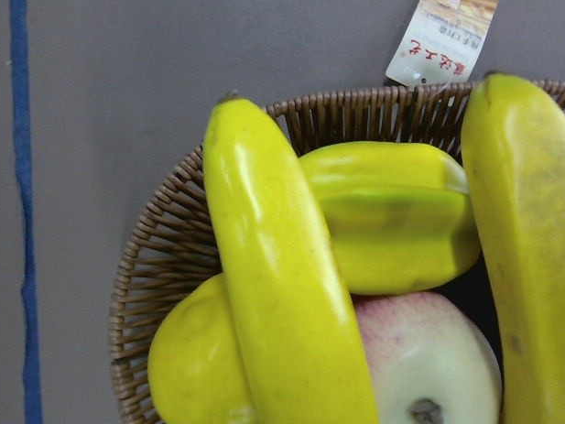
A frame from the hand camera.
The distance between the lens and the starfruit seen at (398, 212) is 17.3 centimetres.
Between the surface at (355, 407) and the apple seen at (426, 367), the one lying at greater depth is the apple seen at (426, 367).
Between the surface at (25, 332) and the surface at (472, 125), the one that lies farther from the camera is the surface at (25, 332).
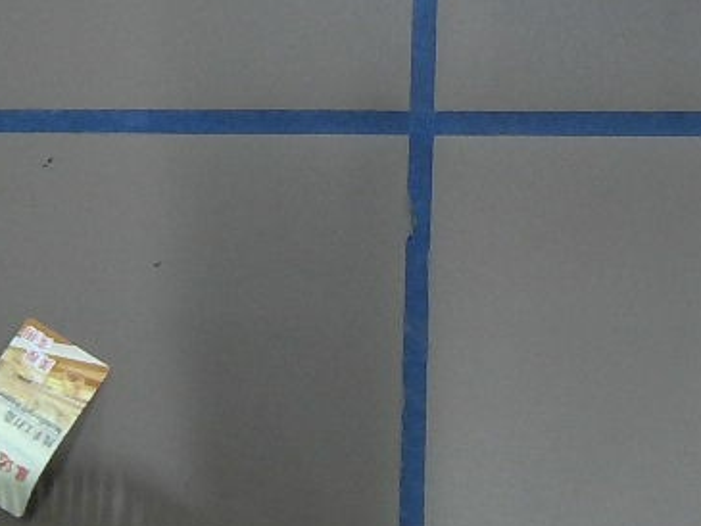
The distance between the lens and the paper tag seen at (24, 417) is 38.1 centimetres.
